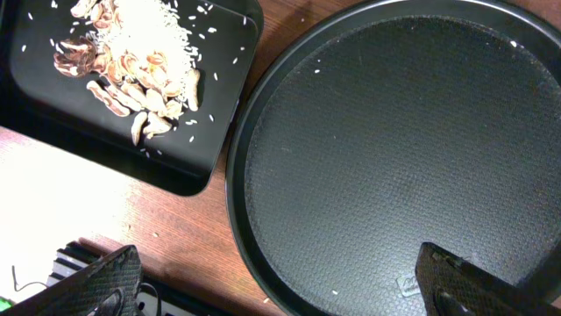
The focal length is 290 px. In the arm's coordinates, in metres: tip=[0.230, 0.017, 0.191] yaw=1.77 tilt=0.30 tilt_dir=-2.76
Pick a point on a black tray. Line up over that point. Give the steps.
Black tray: at (51, 110)
Going straight down, the gripper lands at: (291, 160)
Error right in the image ≈ -0.257 m
Error up in the image ≈ 0.049 m
Image right, in the arm's axes = (cos(yaw), sin(yaw)) = (cos(1.77), sin(1.77)) = (-0.198, 0.980)
Image up, in the arm's axes = (-sin(yaw), cos(yaw)) = (-0.980, -0.198)
Move = error right × image right + error up × image up = -0.257 × (-0.198, 0.980) + 0.049 × (-0.980, -0.198) = (0.003, -0.262) m
New position = tip + move = (0.230, 0.017) + (0.003, -0.262) = (0.233, -0.245) m
Distance to move = √(0.003² + (-0.262)²) = 0.262 m
Lined up before the move (within 0.02 m)? 0.262 ≥ 0.02, so no
